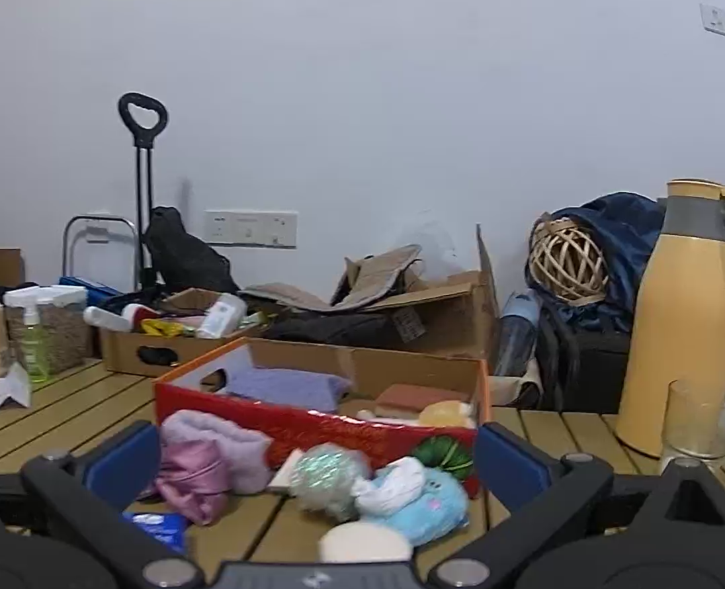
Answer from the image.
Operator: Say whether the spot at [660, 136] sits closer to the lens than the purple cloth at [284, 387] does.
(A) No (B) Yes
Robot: (A)
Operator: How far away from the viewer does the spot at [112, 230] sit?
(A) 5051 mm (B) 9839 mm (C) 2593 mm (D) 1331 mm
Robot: (D)
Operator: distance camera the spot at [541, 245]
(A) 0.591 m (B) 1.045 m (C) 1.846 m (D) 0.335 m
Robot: (B)
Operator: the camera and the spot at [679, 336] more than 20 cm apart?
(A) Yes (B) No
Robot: (A)
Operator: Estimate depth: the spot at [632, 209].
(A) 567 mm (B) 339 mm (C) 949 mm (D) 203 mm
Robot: (C)
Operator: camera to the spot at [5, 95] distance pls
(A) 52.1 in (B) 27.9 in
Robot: (A)
